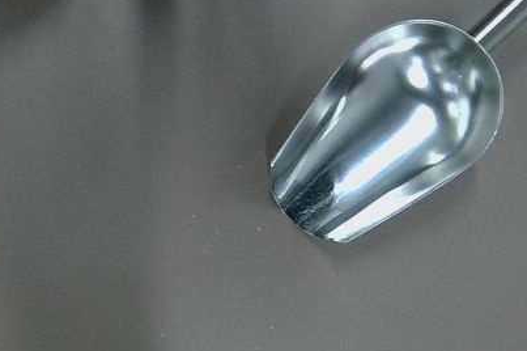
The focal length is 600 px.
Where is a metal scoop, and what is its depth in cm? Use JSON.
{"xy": [408, 111], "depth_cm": 37.1}
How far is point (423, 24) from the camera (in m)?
0.361
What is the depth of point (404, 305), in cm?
38.6
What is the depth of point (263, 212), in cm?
39.3
